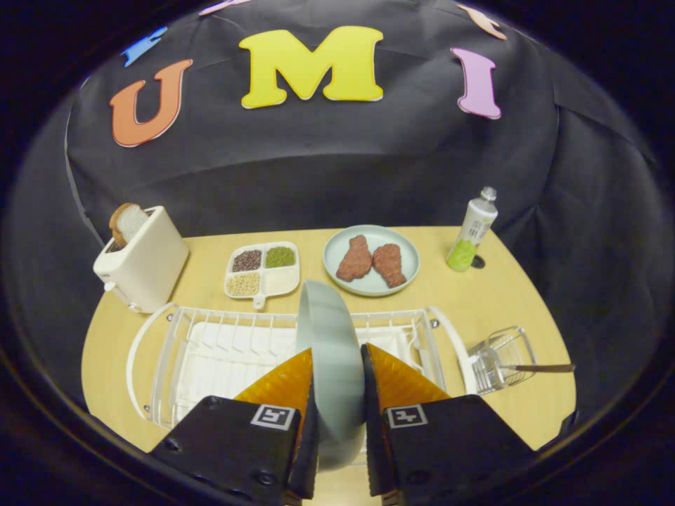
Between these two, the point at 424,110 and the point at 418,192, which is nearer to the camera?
the point at 424,110

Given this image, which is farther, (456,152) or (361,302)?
(456,152)

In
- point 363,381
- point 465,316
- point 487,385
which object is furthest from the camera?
point 465,316

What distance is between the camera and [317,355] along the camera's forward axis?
10.4 cm

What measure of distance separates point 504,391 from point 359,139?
70.4 cm

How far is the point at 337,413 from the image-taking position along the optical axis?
78 mm

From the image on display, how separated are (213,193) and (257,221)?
0.171 meters

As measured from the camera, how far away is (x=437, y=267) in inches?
18.96

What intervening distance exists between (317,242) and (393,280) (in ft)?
0.751

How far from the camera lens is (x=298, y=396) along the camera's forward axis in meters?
0.080

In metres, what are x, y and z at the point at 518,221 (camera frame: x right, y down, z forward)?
(0.784, -0.168, 0.740)

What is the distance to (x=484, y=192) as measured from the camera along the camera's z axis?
1.142 ft

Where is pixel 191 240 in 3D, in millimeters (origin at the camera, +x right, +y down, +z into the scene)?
(-452, -47, 596)

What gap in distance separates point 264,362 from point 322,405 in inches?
11.07

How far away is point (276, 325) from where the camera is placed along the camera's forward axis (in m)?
0.369

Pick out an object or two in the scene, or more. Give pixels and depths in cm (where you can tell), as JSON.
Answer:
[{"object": "white toaster", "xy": [143, 261]}, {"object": "spoon", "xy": [541, 367]}, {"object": "small wire basket", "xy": [504, 358]}, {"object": "pale blue-green plate", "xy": [330, 337], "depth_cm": 11.6}, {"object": "white wire dish rack", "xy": [217, 351]}, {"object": "green bottle", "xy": [472, 232], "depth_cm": 38.9}]

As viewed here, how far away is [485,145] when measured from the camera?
516 mm

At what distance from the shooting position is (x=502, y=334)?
0.271 m
